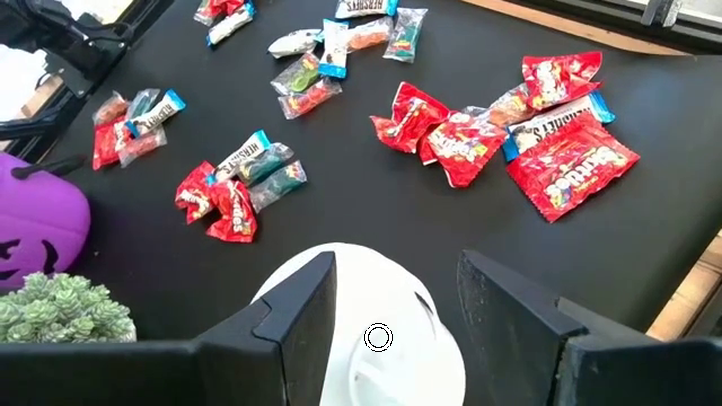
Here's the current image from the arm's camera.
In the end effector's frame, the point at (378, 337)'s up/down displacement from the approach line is 17.2 cm down.
